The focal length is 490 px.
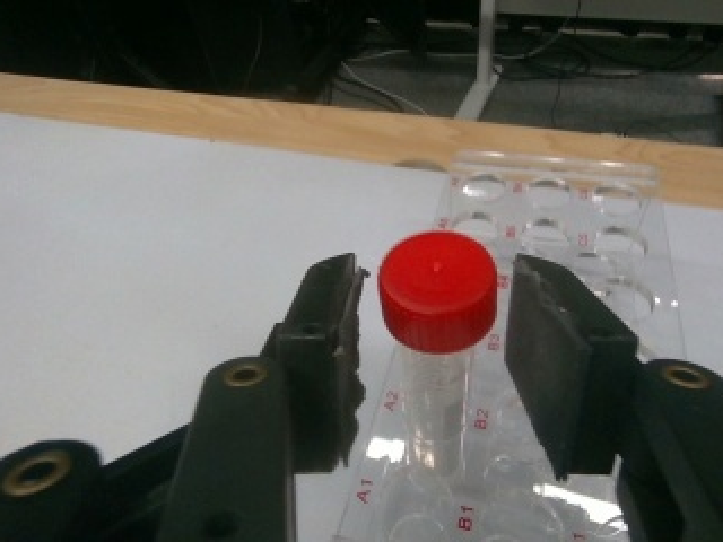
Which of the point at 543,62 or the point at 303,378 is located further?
the point at 543,62

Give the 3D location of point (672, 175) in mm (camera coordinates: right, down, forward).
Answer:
(207, -64, 315)

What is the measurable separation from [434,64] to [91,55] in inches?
43.93

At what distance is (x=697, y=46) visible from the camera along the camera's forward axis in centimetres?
165.1

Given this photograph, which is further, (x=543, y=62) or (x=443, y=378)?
(x=543, y=62)

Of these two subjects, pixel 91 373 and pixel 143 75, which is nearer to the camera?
pixel 91 373

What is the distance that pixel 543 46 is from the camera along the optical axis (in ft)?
5.733

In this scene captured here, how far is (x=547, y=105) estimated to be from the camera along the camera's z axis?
1.512m

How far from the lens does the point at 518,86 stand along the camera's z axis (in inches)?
62.98

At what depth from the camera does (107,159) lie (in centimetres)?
36.9

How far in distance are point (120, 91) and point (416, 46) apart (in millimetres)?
1225

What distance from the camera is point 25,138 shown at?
0.407m

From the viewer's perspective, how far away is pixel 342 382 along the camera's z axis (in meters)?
0.077

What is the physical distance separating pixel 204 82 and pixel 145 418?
4.899 feet

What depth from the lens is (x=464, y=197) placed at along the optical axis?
7.31 inches

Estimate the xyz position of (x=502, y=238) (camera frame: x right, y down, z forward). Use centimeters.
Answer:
(5.0, -1.2, 17.1)

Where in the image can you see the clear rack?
[606,242]

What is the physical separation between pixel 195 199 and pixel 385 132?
15.8 cm
